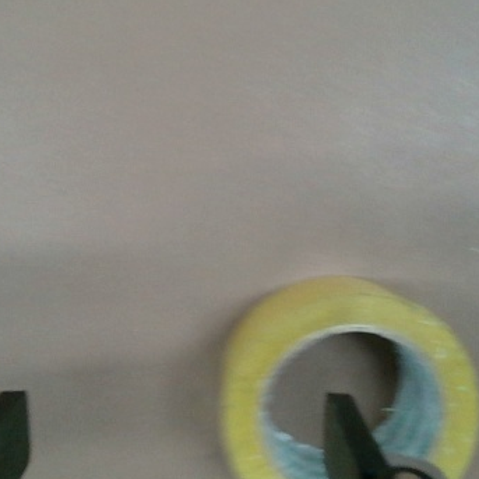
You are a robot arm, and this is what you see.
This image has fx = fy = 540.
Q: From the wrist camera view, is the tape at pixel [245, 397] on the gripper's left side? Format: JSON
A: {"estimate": false}
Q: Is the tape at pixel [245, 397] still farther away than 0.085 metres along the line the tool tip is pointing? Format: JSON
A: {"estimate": false}
